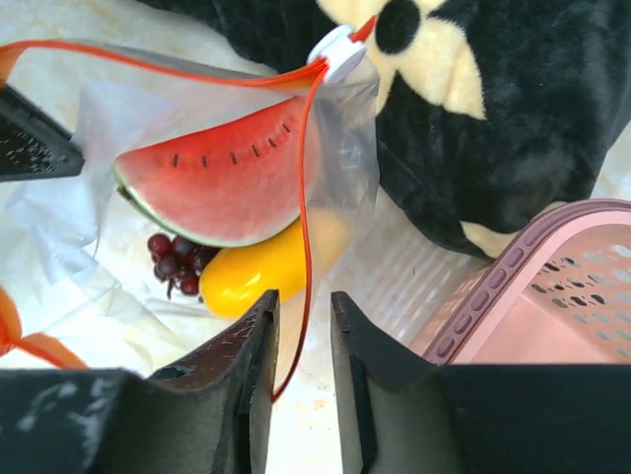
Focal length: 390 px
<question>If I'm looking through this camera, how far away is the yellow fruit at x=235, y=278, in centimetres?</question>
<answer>26.6 centimetres</answer>
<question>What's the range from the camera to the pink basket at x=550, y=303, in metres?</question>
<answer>0.346 metres</answer>
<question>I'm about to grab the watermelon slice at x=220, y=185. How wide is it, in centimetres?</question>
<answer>7.4 centimetres</answer>
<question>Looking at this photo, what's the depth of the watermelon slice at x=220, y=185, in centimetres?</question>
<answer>23.7 centimetres</answer>
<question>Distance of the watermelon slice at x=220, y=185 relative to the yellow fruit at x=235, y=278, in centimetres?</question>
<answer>6.7 centimetres</answer>
